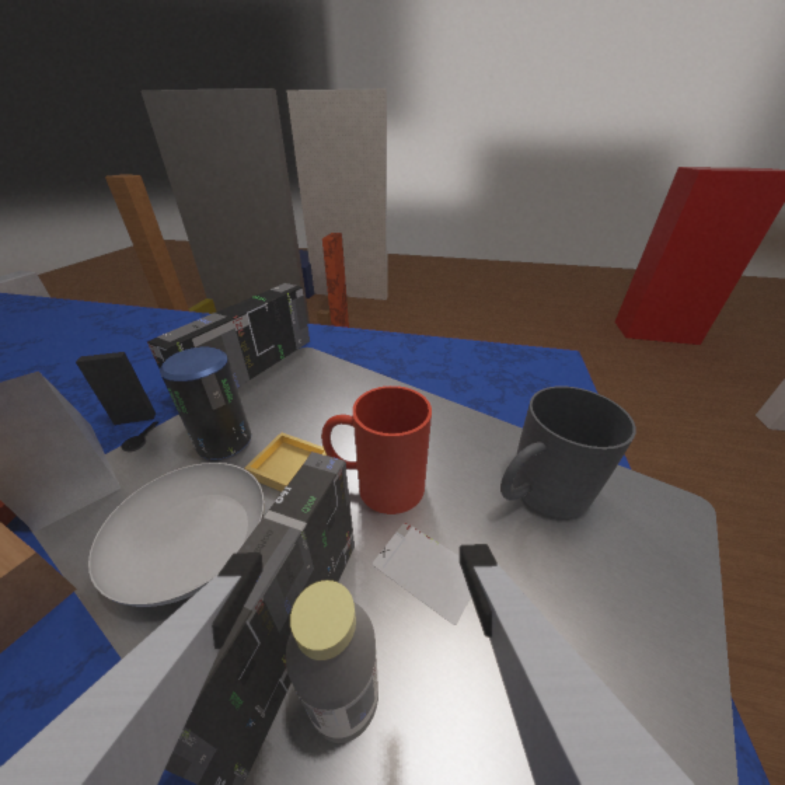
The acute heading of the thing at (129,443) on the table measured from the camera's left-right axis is 80°.
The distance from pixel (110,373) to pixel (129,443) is 90 mm.
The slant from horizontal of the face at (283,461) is 0°.
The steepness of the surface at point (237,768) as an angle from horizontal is 90°.
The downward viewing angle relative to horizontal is 36°.
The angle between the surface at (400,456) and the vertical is 0°.
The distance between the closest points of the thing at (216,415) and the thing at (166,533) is 30 mm.
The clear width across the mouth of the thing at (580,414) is 87 mm.
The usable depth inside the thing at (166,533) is 28 mm.
